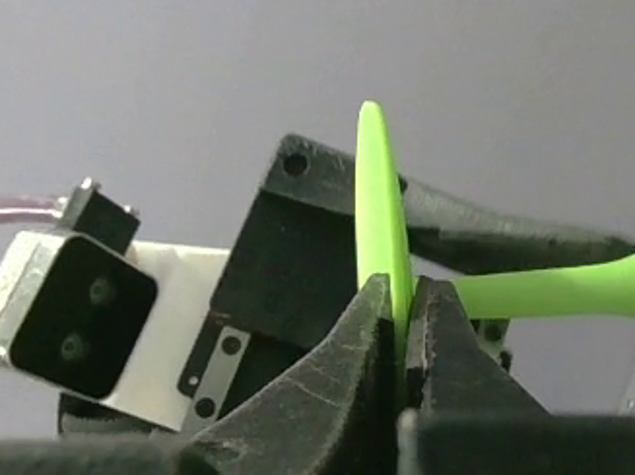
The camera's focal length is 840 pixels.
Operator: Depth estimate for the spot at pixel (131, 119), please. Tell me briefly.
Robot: It's roughly 64.9 centimeters from the lens.
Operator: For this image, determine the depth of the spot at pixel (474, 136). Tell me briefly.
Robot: The depth is 66.1 centimeters.
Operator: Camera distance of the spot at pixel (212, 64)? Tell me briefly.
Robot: The depth is 63.6 centimeters.
